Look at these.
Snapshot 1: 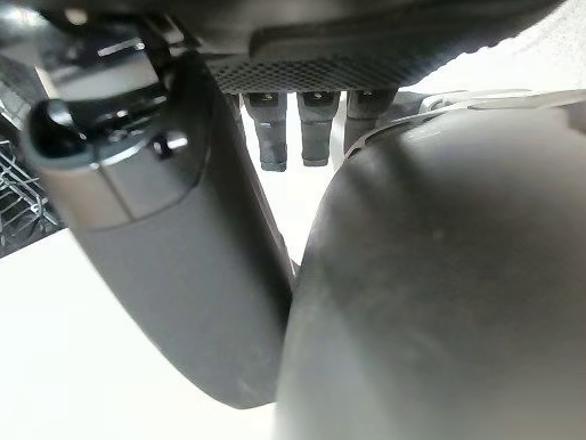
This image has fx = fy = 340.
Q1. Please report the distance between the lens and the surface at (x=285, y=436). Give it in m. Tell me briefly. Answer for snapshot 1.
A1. I'd say 0.079 metres.

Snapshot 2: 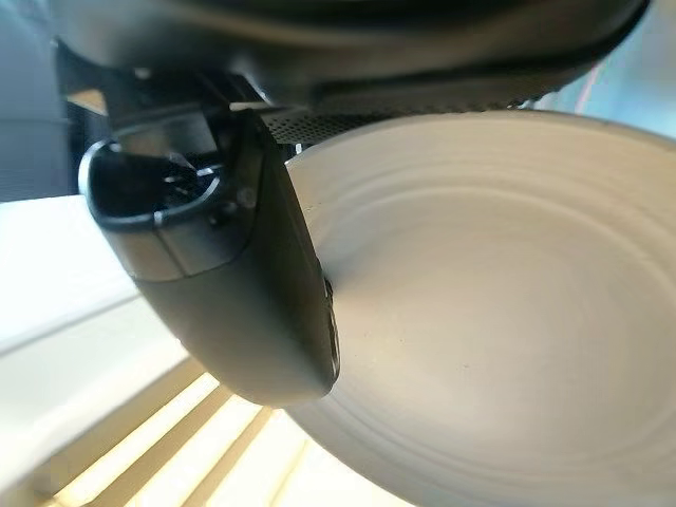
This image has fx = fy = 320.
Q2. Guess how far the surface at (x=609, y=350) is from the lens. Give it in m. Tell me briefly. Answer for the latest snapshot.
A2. Roughly 0.106 metres from the viewpoint.

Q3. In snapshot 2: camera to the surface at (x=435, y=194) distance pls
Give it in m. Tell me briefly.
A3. 0.098 metres from the camera.

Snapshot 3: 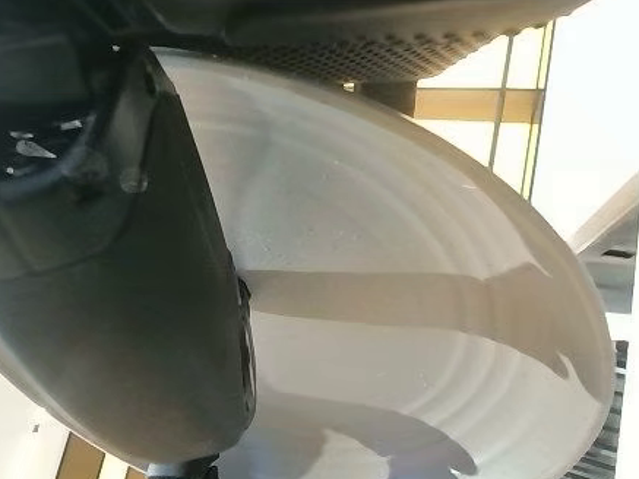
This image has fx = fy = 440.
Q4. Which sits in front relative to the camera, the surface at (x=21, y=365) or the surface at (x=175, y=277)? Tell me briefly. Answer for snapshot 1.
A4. Pretty sure it's the surface at (x=175, y=277).

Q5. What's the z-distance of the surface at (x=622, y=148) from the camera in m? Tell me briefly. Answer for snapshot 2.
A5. Somewhere near 0.077 metres.

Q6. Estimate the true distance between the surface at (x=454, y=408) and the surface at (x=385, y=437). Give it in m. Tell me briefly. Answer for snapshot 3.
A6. I'd say 0.032 metres.

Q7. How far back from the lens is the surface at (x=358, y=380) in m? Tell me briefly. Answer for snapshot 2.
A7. Around 0.156 metres.

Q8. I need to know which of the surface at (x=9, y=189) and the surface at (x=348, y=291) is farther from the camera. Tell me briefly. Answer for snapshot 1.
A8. The surface at (x=9, y=189) is the farther one.

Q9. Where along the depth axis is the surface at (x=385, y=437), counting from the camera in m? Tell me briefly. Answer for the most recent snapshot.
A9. I'd say 0.163 metres.

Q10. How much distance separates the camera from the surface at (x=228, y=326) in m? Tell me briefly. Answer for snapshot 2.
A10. It's about 0.067 metres away.

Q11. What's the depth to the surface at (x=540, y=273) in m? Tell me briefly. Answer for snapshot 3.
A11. Its depth is about 0.108 metres.

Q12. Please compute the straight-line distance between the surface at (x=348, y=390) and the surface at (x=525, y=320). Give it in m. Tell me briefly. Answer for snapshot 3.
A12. approx 0.062 metres

